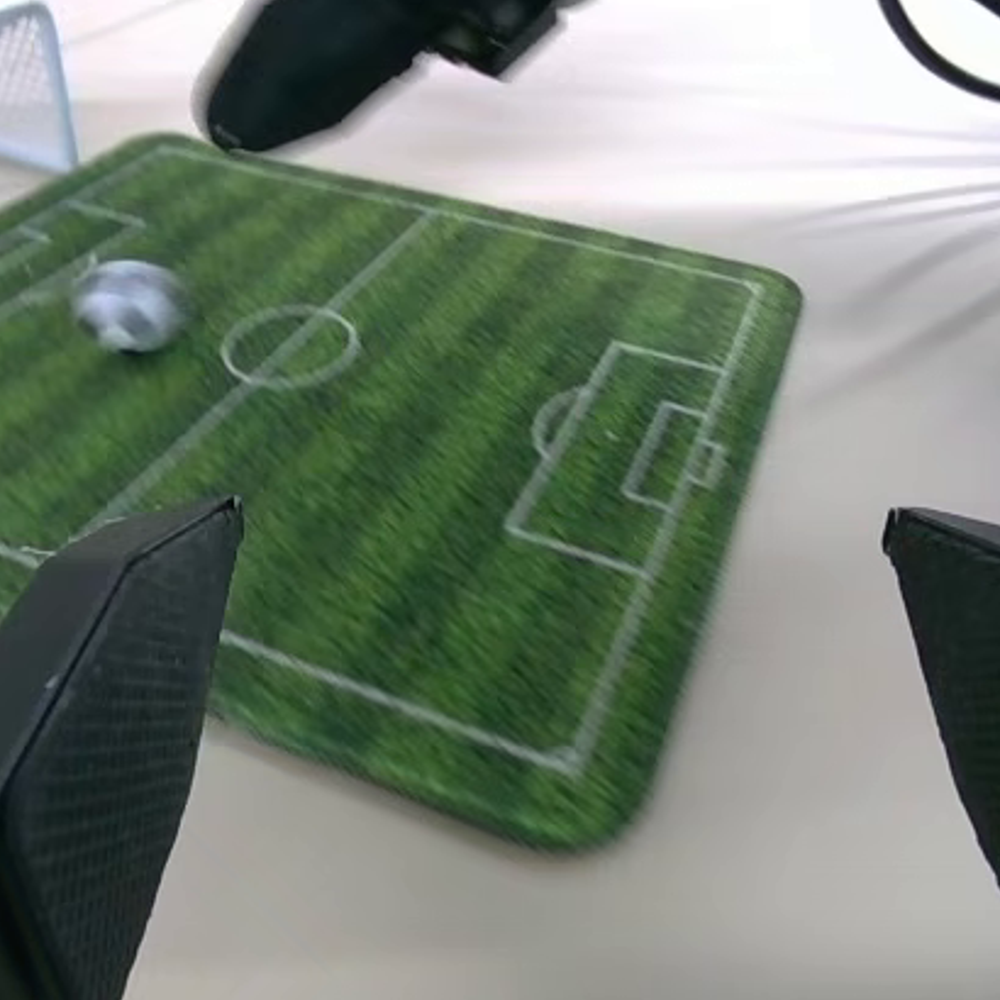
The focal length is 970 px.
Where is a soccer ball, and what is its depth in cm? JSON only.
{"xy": [132, 308], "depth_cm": 23.1}
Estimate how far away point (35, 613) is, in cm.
7.2
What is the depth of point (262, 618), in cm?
17.3
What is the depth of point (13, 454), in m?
0.20
